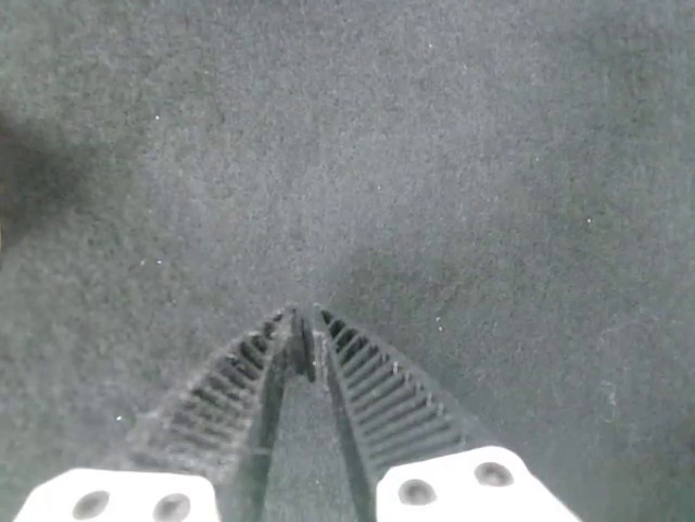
What's the z-distance of the spot at (x=639, y=359) from the camera (centimeters)? No need to be exact.
Depth: 15 cm.
What's the z-distance of the spot at (x=128, y=419) from the camera (centimeters)? No need to be exact.
Depth: 14 cm.
What's the z-distance of the spot at (x=419, y=207) from the camera (centimeters)? No need to be exact.
Depth: 14 cm.
What's the z-distance of the spot at (x=368, y=302) from the camera (centimeters)? No need to be exact.
Depth: 14 cm.
What's the z-distance of the spot at (x=644, y=213) from the camera (centimeters)? No need to be exact.
Depth: 15 cm.
What's the z-distance of the spot at (x=172, y=322) from the camera (centimeters)? No need to be exact.
Depth: 14 cm.
What's the as-the-crow-flies distance from the spot at (x=368, y=302) to the spot at (x=644, y=213) (centimeters)? No need to be exact.
9 cm or so.
